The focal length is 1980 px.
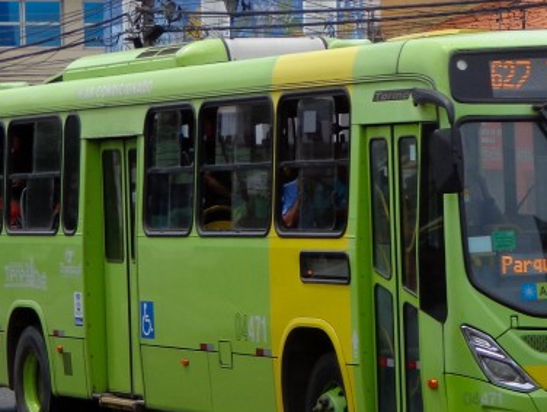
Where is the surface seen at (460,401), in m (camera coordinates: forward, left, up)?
(11.47, -1.09, -1.13)

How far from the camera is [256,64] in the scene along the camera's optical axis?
1387 centimetres

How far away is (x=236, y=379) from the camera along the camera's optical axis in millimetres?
13980

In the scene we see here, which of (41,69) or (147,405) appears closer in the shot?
(147,405)

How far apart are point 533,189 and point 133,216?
4756 millimetres

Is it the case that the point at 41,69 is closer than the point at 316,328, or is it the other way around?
the point at 316,328

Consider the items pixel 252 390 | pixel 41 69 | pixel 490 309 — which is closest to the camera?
pixel 490 309

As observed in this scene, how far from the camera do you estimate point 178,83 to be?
14881 mm

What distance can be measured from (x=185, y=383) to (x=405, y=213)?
10.6 feet

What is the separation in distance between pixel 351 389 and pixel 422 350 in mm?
803

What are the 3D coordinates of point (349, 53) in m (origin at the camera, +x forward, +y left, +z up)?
(12.75, -0.49, 0.98)

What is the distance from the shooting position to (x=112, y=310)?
52.5 feet

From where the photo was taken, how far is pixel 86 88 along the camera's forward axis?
16488 millimetres

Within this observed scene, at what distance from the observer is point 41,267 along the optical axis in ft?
55.9

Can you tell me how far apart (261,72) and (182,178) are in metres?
1.36

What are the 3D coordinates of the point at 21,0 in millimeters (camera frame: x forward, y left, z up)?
(61703, 7819, 6358)

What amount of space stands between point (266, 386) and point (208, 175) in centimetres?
172

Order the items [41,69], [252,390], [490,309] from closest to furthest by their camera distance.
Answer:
[490,309] < [252,390] < [41,69]

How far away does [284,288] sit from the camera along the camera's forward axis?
1331cm

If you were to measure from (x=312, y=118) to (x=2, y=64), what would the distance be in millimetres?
48387

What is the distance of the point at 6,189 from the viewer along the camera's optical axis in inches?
701

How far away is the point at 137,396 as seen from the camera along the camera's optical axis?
15593 mm

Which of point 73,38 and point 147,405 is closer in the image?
point 147,405
